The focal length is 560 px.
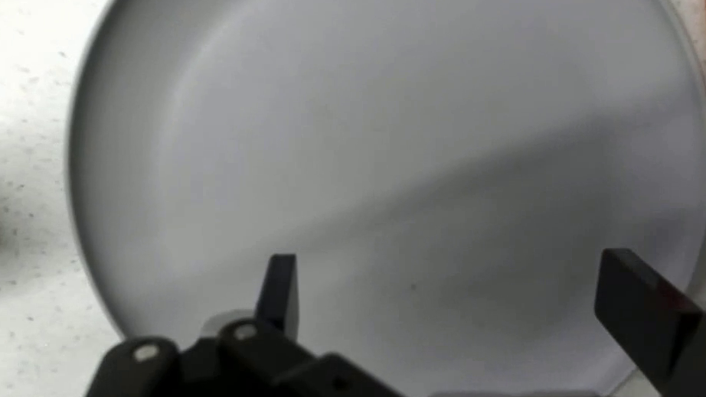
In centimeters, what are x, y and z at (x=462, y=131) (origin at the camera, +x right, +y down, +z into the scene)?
(4.6, -2.8, 23.7)

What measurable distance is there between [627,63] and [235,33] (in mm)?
157

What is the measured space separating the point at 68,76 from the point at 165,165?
0.056 m

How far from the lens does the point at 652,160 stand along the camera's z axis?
9.10 inches

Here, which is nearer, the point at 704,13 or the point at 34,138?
the point at 704,13

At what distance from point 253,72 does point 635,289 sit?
166 mm

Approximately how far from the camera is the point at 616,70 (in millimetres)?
225

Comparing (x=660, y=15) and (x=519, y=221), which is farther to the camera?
(x=519, y=221)

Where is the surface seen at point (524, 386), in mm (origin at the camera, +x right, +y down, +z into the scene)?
(81, 89, 263)

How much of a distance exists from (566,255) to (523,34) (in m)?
0.097

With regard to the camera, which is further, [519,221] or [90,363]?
[90,363]

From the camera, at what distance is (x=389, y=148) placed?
0.241m

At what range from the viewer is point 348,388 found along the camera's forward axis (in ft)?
0.292

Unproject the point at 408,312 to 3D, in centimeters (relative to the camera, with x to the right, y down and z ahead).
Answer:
(2.6, 5.3, 25.8)

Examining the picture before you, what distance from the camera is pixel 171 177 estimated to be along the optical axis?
0.815ft

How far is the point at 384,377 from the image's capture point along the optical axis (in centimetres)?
26.7

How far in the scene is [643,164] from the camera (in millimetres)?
233

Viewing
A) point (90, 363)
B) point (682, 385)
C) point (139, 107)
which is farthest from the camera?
point (90, 363)

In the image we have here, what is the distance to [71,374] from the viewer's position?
0.279 meters

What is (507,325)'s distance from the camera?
0.257 metres

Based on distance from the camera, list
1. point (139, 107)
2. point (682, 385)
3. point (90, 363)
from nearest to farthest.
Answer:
point (682, 385) < point (139, 107) < point (90, 363)

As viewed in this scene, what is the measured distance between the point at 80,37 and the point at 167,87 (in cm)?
4.3

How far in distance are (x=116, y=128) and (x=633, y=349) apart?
0.684 ft
